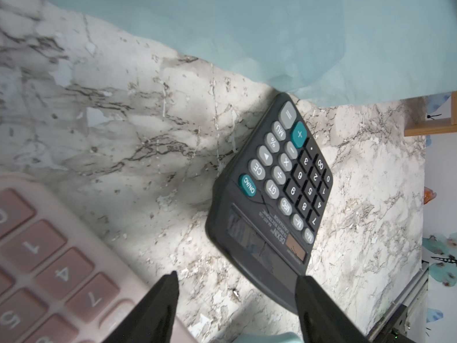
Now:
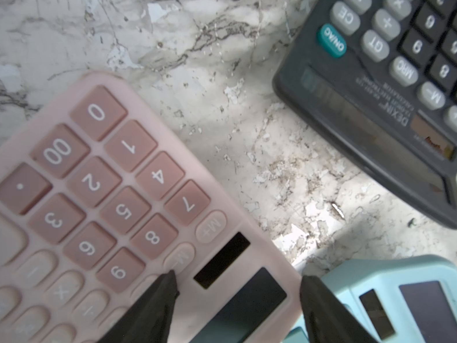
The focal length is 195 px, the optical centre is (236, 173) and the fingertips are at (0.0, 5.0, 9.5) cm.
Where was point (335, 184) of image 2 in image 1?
[237, 274]
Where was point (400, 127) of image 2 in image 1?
[280, 245]
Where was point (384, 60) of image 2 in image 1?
[276, 199]
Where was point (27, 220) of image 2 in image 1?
out of view
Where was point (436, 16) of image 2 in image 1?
[303, 172]
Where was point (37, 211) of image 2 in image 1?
out of view
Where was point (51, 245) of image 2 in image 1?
out of view
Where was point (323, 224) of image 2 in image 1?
[225, 309]
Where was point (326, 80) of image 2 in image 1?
[241, 215]
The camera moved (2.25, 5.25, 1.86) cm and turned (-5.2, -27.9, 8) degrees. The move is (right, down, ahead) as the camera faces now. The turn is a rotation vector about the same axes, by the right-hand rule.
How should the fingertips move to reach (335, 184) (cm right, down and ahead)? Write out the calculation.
Match in image 1: (237, 274)
Lens distortion: small, but non-square pixels can throw off triangulation
Depth by eye ≈ 13.2 cm
Right of the camera = (x - centre x) * depth / focal length = (335 - 236) * 13.2 / 195 = 6.7 cm
Down from the camera = (y - centre y) * depth / focal length = (184 - 173) * 13.2 / 195 = 0.7 cm
From the fingertips = (right, down, depth) - fingertips = (6.7, 0.7, 13.2) - (0.0, 5.0, 9.5) = (6.7, -4.3, 3.7) cm
Between the fingers? no
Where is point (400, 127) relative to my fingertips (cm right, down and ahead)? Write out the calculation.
Match in image 1: (280, 245)
Lens distortion: small, but non-square pixels can throw off triangulation
Depth by eye ≈ 9.8 cm
Right of the camera = (x - centre x) * depth / focal length = (400 - 236) * 9.8 / 195 = 8.2 cm
Down from the camera = (y - centre y) * depth / focal length = (127 - 173) * 9.8 / 195 = -2.3 cm
From the fingertips = (right, down, depth) - fingertips = (8.2, -2.3, 9.8) - (0.0, 5.0, 9.5) = (8.2, -7.3, 0.3) cm
Between the fingers? no
